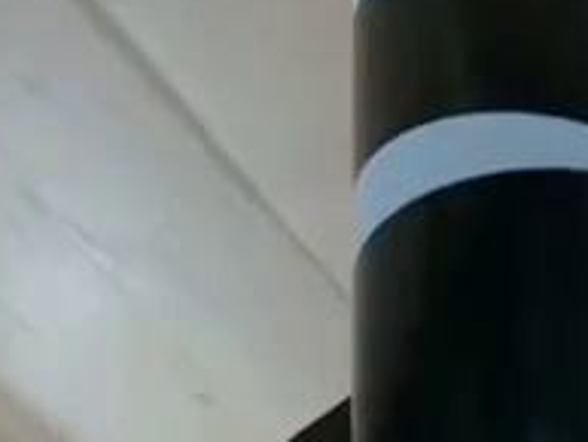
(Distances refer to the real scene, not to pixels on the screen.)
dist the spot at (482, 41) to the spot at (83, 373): 17.6 cm
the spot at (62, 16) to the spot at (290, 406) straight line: 9.8 cm
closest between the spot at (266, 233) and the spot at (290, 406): the spot at (266, 233)
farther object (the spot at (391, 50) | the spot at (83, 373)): the spot at (83, 373)
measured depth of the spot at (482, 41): 7.4 cm
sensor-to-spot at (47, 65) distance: 17.6 cm
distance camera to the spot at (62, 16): 16.8 cm
